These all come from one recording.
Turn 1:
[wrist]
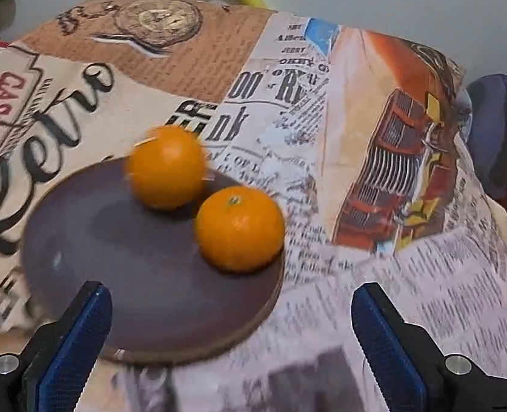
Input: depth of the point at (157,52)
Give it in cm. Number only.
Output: 45.7
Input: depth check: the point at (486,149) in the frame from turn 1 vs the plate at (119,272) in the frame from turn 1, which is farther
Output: point at (486,149) in the frame from turn 1
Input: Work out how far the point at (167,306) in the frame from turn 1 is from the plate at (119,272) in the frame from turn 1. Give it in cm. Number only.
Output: 4.6
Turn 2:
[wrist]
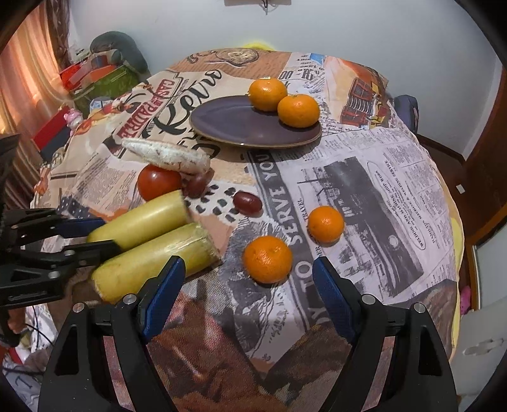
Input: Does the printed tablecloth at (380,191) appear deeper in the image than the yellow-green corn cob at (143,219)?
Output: Yes.
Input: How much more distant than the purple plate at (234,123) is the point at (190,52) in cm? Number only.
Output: 74.4
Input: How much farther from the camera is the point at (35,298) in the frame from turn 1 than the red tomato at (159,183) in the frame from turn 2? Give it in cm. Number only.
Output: 2.8
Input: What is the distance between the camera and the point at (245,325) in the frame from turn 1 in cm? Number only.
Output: 22.1
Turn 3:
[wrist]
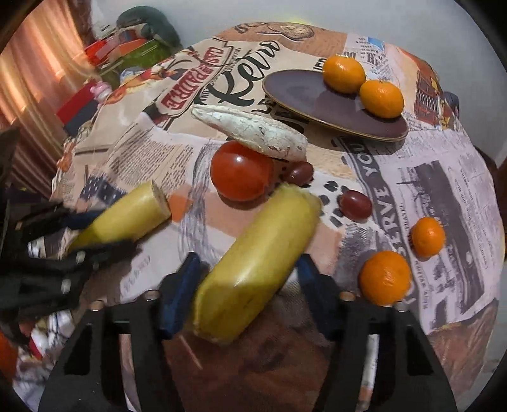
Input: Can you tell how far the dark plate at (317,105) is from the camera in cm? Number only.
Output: 20.7
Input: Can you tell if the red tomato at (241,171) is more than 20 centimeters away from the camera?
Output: No.
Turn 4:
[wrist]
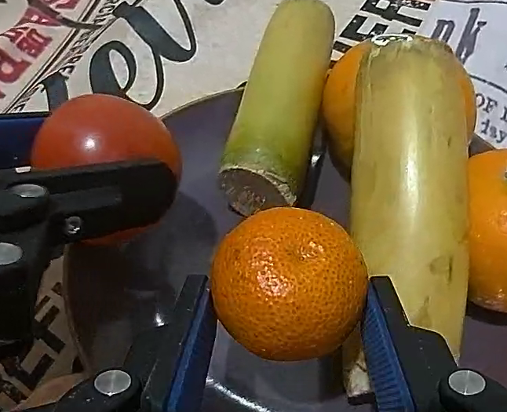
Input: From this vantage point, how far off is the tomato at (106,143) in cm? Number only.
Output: 13.2
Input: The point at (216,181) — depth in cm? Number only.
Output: 20.4
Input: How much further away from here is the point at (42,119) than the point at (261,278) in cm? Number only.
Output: 4.6
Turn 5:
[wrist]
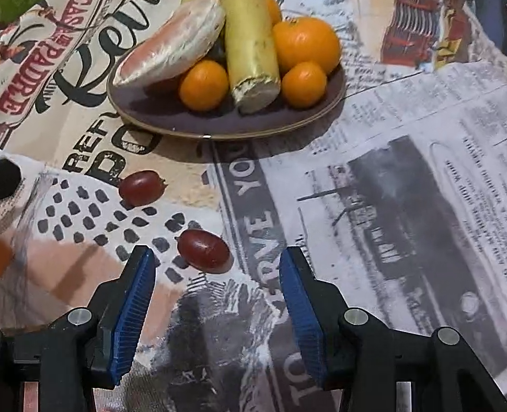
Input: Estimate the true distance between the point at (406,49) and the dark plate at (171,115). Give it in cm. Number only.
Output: 23.0
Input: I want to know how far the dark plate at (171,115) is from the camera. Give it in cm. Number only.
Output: 22.1
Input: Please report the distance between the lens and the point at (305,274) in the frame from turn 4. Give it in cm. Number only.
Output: 10.2
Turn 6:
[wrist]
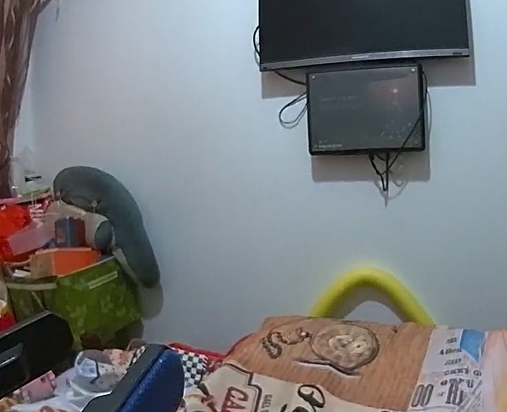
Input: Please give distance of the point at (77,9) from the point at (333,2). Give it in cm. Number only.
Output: 131.1
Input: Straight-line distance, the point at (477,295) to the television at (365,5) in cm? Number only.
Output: 107.8
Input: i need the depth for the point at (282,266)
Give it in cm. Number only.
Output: 165.5
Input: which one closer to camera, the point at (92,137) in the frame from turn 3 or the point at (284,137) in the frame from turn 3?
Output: point at (284,137) in the frame from turn 3
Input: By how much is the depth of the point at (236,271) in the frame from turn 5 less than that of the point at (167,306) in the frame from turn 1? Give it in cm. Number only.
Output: 6.2
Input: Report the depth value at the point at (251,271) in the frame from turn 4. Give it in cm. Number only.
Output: 10.4
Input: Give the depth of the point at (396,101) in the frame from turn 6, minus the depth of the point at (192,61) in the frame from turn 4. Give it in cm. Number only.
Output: 107.2
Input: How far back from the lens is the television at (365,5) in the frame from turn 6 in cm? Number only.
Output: 135.3
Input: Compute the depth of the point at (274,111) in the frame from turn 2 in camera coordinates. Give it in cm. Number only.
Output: 29.7
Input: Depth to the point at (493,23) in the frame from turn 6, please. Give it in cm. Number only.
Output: 124.9
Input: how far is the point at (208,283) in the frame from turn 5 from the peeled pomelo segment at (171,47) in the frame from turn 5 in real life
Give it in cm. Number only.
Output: 14.6
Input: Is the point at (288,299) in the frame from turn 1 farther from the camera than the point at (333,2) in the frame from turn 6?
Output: No.
